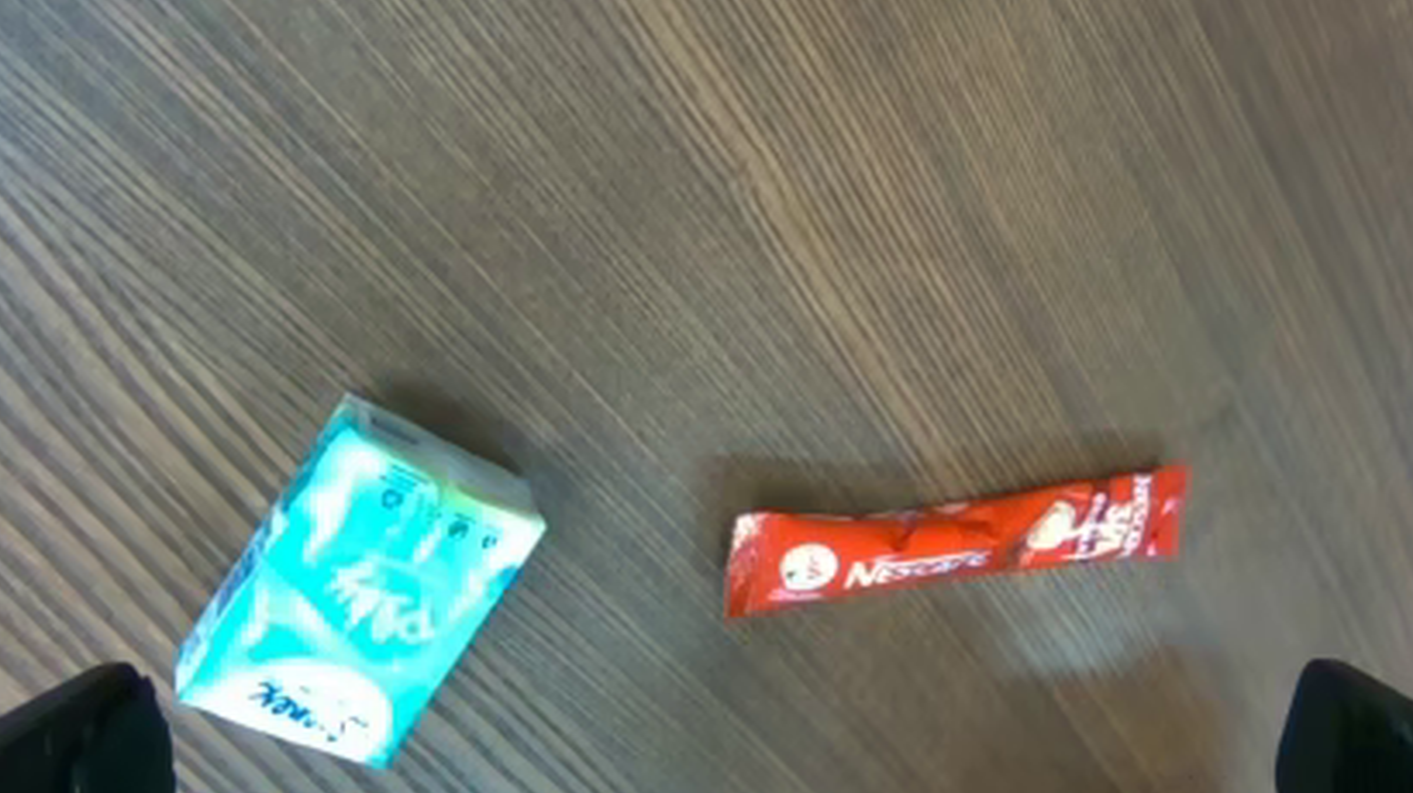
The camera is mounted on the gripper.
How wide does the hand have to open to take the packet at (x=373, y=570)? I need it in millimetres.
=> I'd estimate 52 mm.
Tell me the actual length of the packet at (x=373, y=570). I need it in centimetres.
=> Looks like 7.5 cm.
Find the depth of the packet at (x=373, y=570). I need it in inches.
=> Estimated at 9.6 in.
